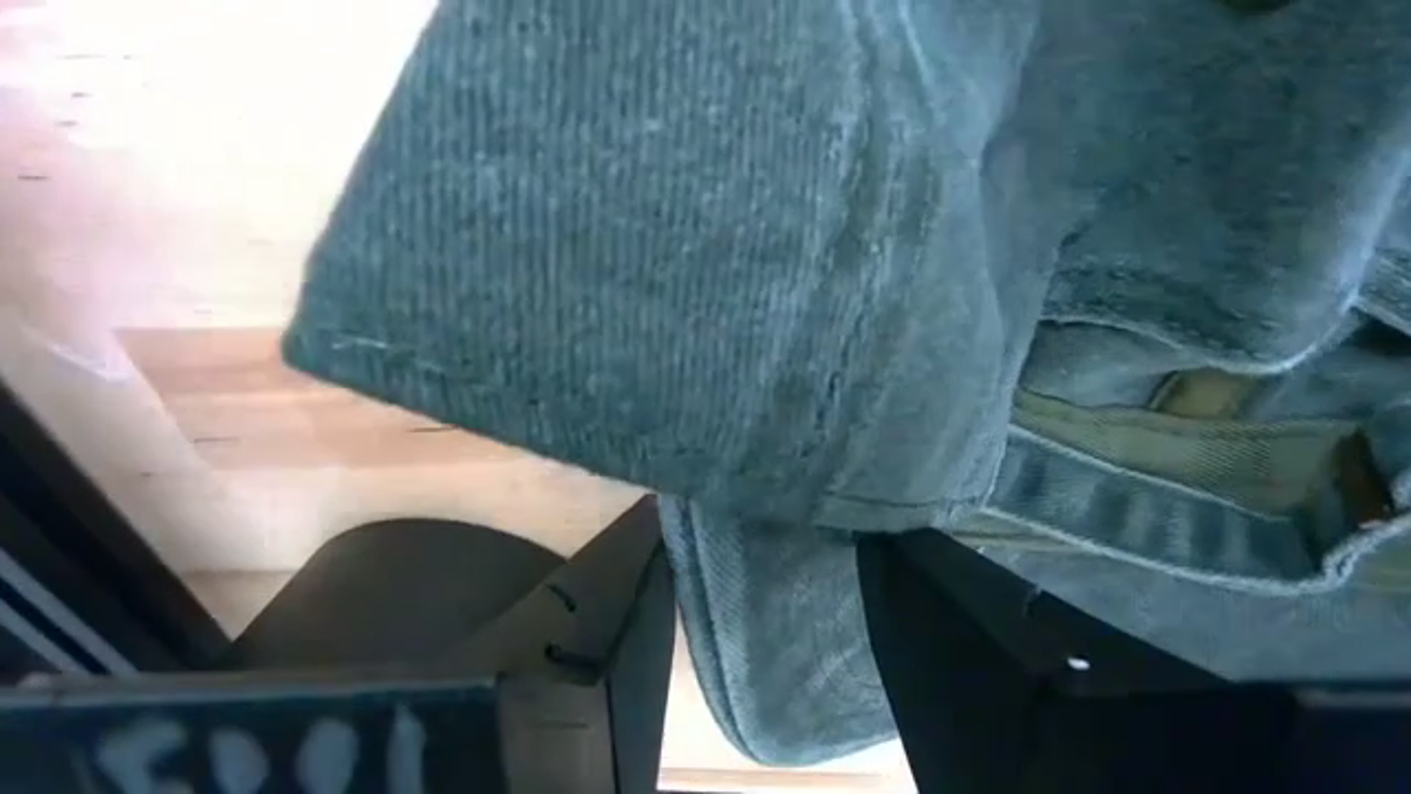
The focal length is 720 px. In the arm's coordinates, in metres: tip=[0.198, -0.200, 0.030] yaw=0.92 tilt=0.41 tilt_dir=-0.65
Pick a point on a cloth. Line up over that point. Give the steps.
Cloth: pixel (772, 309)
Going straight down, the gripper lands at: (777, 527)
Offset right in the picture ~ -0.005 m
Offset up in the picture ~ 0.051 m
Picture right, in the arm's axes = (cos(yaw), sin(yaw)) = (cos(0.92), sin(0.92)) = (0.606, 0.796)
Picture up, in the arm's axes = (-sin(yaw), cos(yaw)) = (-0.796, 0.606)
Move = offset right * picture right + offset up * picture up = -0.005 * (0.606, 0.796) + 0.051 * (-0.796, 0.606) = (-0.044, 0.027) m
Goal = tip + move = (0.198, -0.200) + (-0.044, 0.027) = (0.154, -0.173) m
Length of the move = sqrt((-0.044)**2 + 0.027**2) = 0.052 m
Lined up before the move (within 0.02 m)? 0.052 >= 0.02, so no
